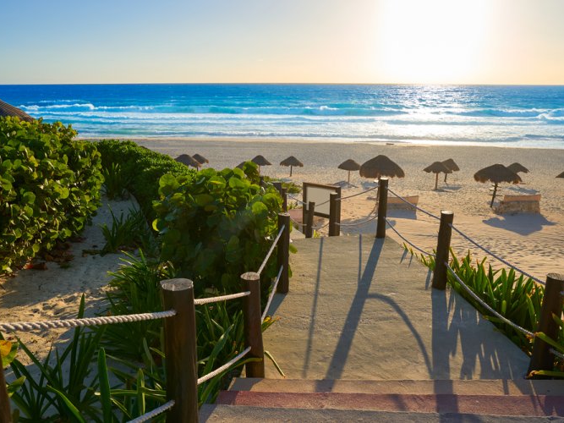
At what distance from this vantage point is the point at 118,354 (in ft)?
13.2

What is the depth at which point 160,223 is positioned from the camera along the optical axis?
5186 millimetres

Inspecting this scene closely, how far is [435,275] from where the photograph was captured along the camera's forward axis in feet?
19.0

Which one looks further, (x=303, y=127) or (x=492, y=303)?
(x=303, y=127)

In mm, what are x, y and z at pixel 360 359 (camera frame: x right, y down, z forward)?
(703, 1321, 4186)

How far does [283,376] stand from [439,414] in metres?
1.43

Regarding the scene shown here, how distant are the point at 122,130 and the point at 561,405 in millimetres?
50242

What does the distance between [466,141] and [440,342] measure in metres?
43.3

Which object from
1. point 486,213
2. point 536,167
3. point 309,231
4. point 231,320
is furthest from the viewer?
point 536,167

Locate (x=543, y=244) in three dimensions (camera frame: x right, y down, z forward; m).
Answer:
(7.63, 0.98, 13.81)

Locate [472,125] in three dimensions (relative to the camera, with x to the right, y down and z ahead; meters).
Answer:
(22.65, -10.23, 56.07)

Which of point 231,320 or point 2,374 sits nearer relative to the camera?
point 2,374

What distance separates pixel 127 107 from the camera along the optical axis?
78.7m

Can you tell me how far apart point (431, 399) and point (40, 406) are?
2.57 meters

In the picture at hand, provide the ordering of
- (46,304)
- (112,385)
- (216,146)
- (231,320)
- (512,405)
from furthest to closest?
1. (216,146)
2. (46,304)
3. (231,320)
4. (112,385)
5. (512,405)

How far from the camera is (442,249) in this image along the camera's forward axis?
223 inches

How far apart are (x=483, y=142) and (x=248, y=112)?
36.8 m

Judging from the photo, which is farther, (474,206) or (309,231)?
(474,206)

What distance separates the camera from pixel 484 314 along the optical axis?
5187 mm

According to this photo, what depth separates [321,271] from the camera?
6413mm

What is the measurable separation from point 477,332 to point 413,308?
2.42 feet

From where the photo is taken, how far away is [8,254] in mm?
5426

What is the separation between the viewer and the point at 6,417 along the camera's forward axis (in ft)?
4.76
